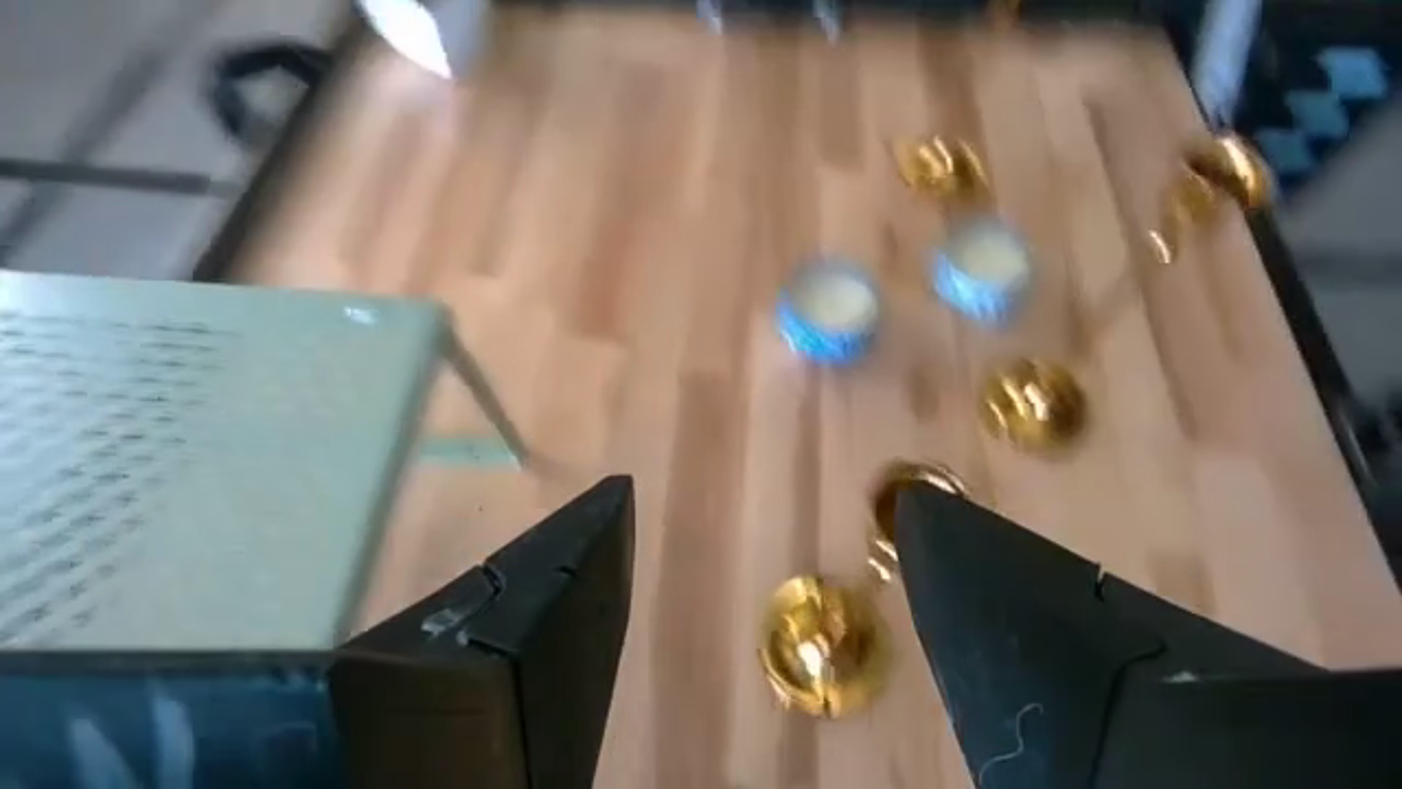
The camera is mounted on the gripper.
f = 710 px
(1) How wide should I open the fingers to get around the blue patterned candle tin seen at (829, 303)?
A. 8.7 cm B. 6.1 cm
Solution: B
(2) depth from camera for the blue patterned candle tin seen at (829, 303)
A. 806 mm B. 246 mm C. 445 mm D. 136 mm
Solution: C
